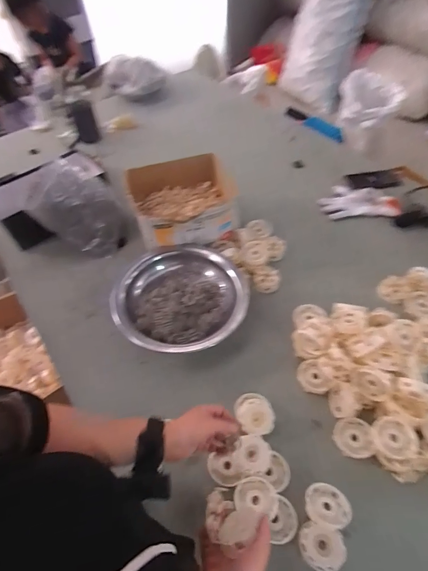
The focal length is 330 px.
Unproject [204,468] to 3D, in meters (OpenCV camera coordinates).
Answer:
(-0.019, 0.340, 0.605)

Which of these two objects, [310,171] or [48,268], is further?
[310,171]

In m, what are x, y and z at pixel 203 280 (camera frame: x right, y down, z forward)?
(-0.029, -0.012, 0.838)

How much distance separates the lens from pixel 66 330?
803mm

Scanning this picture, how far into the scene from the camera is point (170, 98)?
1470 millimetres

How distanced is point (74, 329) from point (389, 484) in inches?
31.12

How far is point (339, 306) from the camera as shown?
2.494 ft

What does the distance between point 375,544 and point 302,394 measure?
11.85 inches

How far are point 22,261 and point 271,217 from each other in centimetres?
76.7

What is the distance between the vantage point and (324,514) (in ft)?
1.782

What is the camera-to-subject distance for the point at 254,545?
0.414 meters

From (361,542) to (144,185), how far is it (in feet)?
3.265

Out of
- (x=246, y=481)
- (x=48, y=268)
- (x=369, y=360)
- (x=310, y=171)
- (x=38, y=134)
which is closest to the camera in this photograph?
(x=246, y=481)

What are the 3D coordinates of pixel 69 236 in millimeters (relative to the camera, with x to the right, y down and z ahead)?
(-408, -137, 918)

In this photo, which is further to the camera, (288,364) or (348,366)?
(288,364)

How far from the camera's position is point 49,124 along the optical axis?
139.5cm

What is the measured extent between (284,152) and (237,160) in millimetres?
174

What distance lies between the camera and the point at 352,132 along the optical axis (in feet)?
5.508

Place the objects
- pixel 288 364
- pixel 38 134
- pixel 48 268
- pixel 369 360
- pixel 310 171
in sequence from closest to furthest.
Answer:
pixel 369 360, pixel 288 364, pixel 48 268, pixel 310 171, pixel 38 134

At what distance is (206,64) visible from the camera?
1831 millimetres

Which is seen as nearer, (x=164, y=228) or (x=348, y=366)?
(x=348, y=366)

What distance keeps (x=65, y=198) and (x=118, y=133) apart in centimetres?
63.8

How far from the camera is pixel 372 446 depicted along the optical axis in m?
0.601
